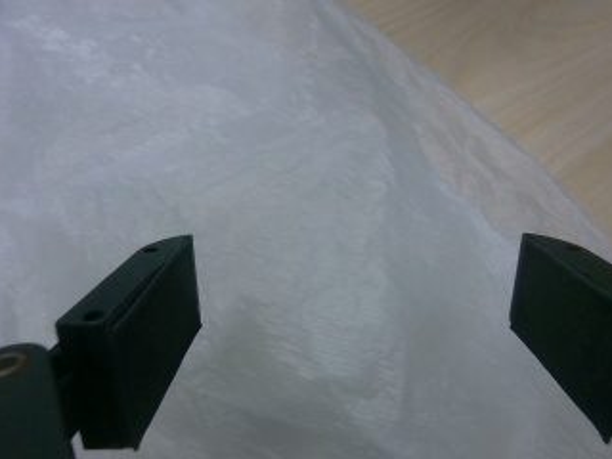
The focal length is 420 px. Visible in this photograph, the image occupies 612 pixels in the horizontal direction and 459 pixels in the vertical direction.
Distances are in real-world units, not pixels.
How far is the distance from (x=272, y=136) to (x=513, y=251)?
0.104 meters

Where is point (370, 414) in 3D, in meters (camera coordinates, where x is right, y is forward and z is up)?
(0.019, 0.119, -0.054)

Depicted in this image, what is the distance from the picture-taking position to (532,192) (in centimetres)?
15.6

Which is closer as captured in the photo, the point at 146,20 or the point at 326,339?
the point at 326,339

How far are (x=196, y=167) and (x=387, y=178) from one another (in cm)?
7.6

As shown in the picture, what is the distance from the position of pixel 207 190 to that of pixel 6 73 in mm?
119

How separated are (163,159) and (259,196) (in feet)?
0.143

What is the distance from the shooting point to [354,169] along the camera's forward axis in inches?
6.46

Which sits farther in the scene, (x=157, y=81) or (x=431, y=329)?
(x=157, y=81)

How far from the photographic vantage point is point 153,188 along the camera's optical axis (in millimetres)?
162

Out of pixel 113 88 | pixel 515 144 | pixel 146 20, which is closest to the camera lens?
pixel 515 144

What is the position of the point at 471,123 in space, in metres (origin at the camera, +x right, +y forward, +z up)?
(0.071, 0.175, 0.046)

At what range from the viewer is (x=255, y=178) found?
0.163 m

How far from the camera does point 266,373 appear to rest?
0.413 ft

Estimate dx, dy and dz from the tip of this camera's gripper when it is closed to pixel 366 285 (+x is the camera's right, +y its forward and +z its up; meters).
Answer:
(0.006, 0.026, -0.011)

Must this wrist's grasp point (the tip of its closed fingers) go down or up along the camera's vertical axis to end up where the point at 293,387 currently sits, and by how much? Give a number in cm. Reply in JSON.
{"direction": "down", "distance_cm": 3.9}

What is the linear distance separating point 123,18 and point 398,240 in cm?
18.4

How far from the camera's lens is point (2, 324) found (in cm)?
13.7

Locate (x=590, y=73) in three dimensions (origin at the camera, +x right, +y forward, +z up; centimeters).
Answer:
(13.5, 18.9, 7.4)

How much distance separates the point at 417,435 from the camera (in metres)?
0.116

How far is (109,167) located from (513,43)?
197mm

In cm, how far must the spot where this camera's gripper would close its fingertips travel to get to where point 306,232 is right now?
4.1

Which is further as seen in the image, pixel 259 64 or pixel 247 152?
pixel 259 64

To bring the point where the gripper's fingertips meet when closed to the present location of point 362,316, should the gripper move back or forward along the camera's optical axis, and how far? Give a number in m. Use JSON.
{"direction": "forward", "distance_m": 0.021}

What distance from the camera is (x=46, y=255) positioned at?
14.9 centimetres

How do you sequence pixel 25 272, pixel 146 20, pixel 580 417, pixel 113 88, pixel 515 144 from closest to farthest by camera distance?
pixel 580 417 < pixel 25 272 < pixel 515 144 < pixel 113 88 < pixel 146 20

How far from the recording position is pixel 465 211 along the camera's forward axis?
153mm
